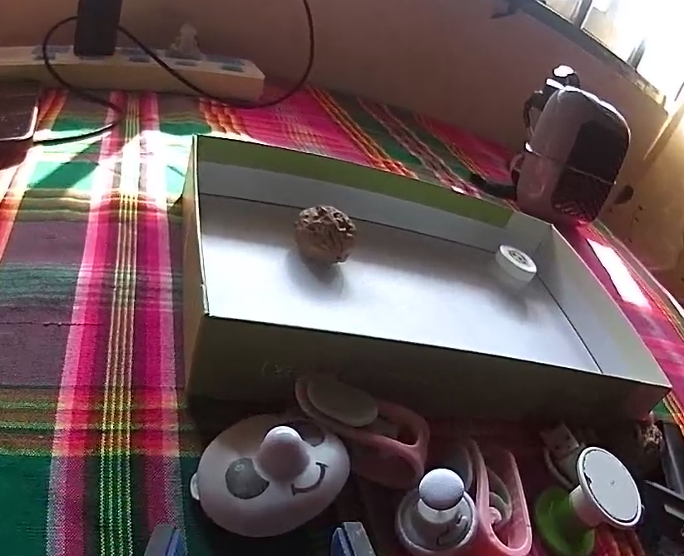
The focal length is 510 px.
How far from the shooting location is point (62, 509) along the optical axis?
0.113m

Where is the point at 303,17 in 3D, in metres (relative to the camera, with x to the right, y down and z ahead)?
(-0.030, -0.299, 0.530)

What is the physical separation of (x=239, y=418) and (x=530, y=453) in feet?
0.405

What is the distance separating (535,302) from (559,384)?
0.119 m

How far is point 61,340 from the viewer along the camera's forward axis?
0.160m

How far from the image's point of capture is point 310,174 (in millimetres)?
281

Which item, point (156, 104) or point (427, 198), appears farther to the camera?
point (156, 104)

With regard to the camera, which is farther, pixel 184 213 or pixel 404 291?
pixel 404 291

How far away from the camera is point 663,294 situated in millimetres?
491

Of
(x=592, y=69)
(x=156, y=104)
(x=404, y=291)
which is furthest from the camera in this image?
(x=592, y=69)

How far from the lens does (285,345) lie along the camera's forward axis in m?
0.152

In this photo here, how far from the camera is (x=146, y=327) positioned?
17.8cm

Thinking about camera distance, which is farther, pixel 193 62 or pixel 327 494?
pixel 193 62

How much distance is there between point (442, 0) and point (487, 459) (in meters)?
0.558

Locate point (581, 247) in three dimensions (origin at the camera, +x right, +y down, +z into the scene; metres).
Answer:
(0.232, -0.041, 0.463)

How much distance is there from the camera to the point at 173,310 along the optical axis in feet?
0.625

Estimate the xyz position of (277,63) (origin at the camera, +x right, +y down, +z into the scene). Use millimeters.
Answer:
(-63, -250, 555)

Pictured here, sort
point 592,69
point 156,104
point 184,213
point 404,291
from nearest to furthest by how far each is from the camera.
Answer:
point 184,213, point 404,291, point 156,104, point 592,69

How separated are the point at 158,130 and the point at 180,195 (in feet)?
0.326

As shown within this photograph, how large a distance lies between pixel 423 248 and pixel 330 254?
8.2 centimetres

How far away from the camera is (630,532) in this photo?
185 millimetres

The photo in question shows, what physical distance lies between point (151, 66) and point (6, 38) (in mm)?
204

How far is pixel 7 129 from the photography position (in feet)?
0.834
